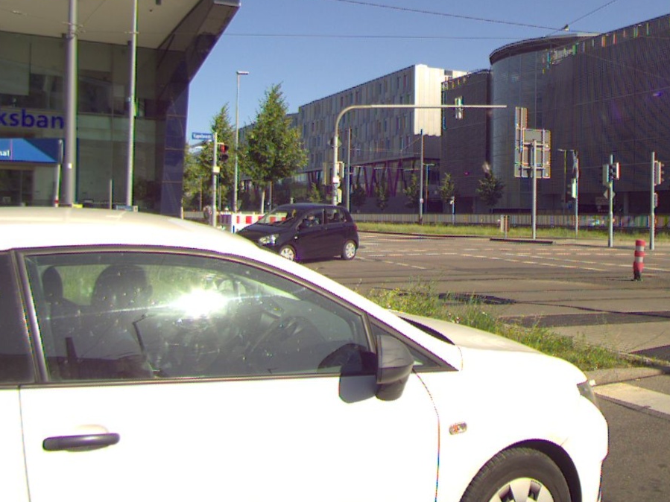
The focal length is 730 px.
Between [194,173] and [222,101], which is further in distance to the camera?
[194,173]

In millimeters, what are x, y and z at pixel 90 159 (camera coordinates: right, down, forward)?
(-12103, -4486, 37801)

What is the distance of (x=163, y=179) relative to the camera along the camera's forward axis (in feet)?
107

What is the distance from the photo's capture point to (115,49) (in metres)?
33.8

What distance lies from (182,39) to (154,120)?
3789 millimetres

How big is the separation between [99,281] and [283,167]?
3370 cm

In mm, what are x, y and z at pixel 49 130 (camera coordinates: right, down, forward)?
(-12471, -5159, 33365)

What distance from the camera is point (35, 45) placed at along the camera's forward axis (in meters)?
32.5

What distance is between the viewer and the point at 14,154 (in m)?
30.1

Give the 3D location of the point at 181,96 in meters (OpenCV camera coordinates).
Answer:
(-6.48, -6.39, 31.77)

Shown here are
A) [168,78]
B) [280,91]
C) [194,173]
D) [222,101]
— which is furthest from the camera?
[194,173]

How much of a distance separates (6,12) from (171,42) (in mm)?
7128

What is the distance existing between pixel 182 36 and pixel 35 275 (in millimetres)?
32050

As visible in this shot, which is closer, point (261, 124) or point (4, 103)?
point (4, 103)

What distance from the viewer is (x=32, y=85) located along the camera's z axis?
36192mm

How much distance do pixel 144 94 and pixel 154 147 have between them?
206 inches

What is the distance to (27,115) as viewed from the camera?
1269 inches

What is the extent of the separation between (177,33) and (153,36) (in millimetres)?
1276

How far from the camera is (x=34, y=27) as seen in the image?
3182cm

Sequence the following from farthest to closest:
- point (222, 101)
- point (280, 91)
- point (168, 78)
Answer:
1. point (222, 101)
2. point (280, 91)
3. point (168, 78)

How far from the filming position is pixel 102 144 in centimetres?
3809

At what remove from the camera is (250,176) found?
36.4m

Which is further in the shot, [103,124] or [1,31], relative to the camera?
[103,124]
